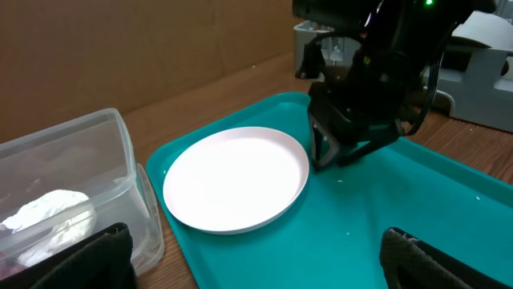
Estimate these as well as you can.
the large white plate at x=237, y=176 forward separation from fingertips along the gripper's axis = 22.4 centimetres
the large white plate at x=237, y=176 L-R distance from jaws = 2.6 centimetres left
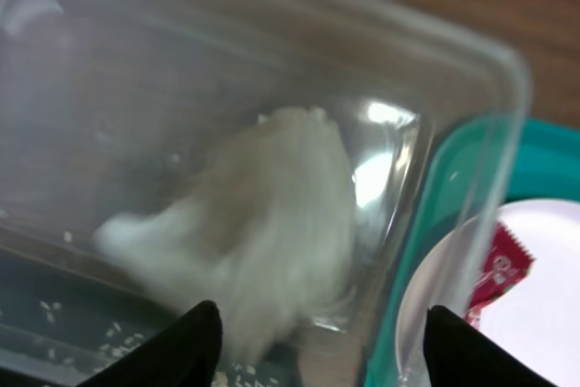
the large white plate at x=578, y=320 forward separation from fingertips along the gripper's axis = 11.4 centimetres
the large white plate at x=578, y=320 L-R distance from jaws = 18.3 centimetres right
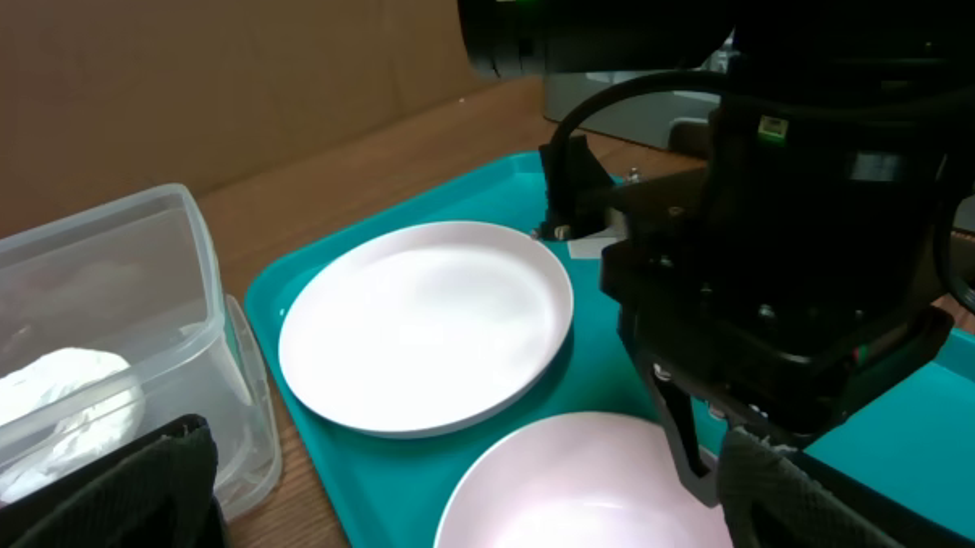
the large white plate at x=429, y=320 forward separation from fingertips along the gripper's axis = 22.4 centimetres
the large white plate at x=429, y=320 L-R distance from jaws = 2.6 centimetres left
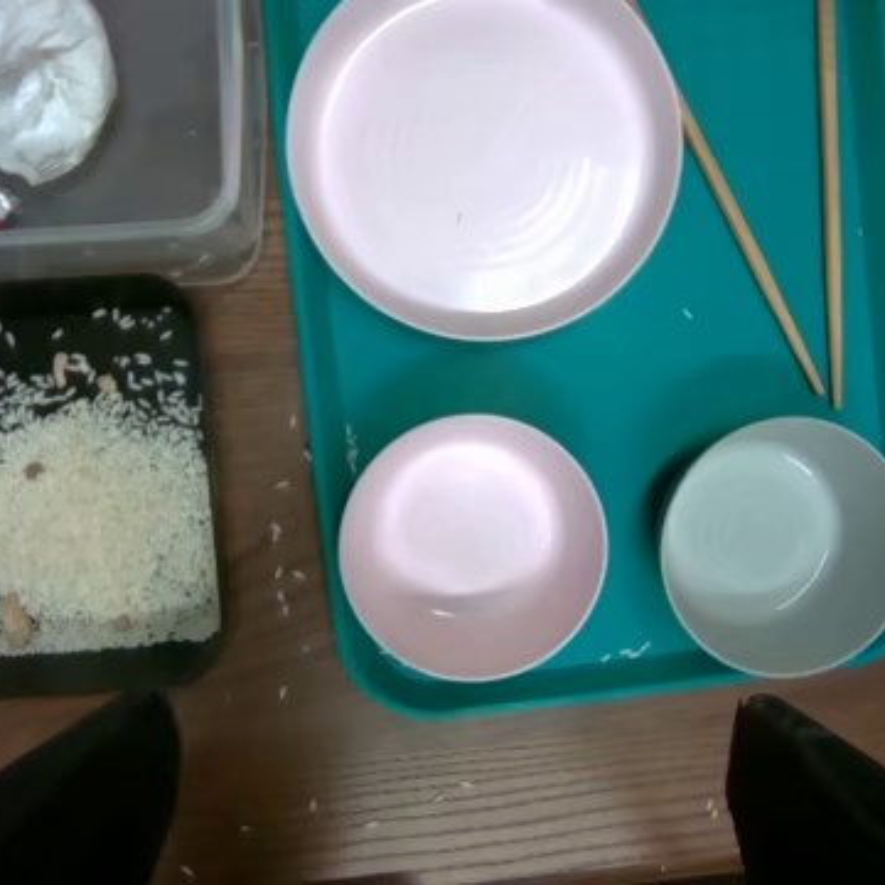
the round dish at x=485, y=136 forward separation from fingertips along the gripper's axis = 34.6 centimetres
the white bowl at x=790, y=515 L-R distance from jaws = 17.0 centimetres right
